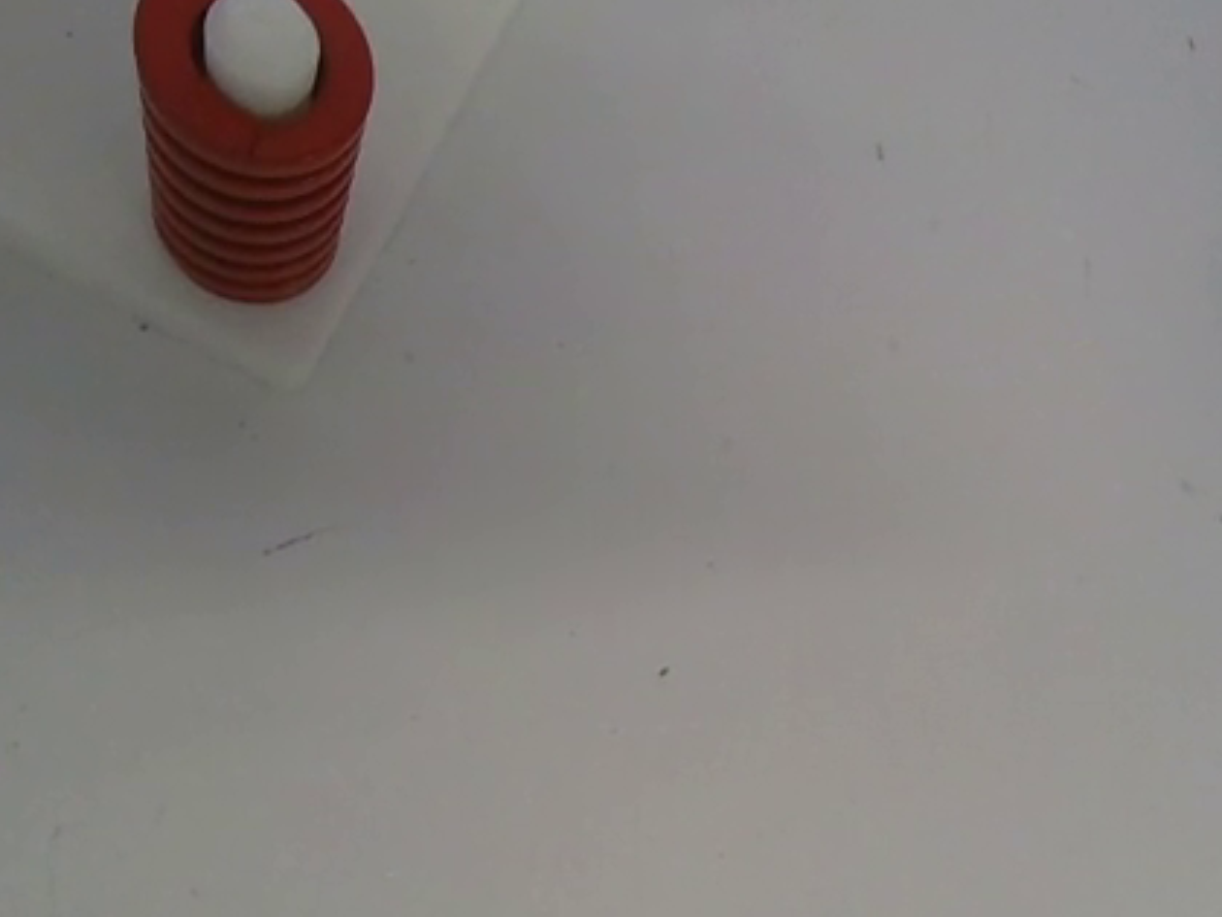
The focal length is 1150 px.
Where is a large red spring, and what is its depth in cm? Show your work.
Position in the image: (251, 190)
Edge pixels: (146, 135), (366, 111)
Apparent size = √((366 - 146)² + (135 - 111)²) = 221 px
Physical size ≈ 2.9 cm
Distance from the camera = focal length · physical size / apparent size = 1150 · 2.9 / 221 = 15.1 cm
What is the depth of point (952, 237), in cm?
27.4
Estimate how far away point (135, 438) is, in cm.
19.5
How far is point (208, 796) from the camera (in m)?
0.193
